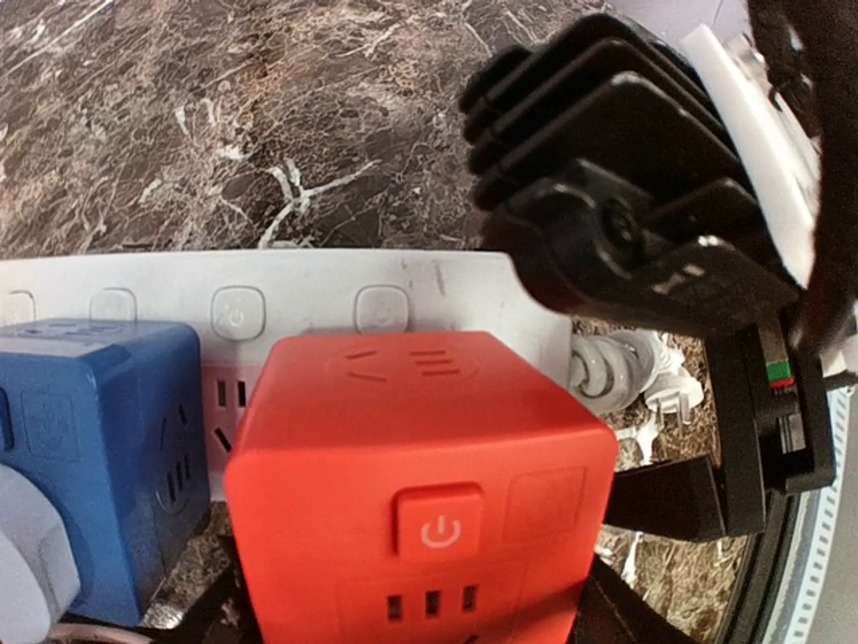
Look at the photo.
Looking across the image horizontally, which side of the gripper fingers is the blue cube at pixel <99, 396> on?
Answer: Left
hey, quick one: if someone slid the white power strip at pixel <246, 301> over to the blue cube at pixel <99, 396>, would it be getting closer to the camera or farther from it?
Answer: Closer
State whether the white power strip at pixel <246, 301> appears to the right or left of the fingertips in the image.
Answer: Left
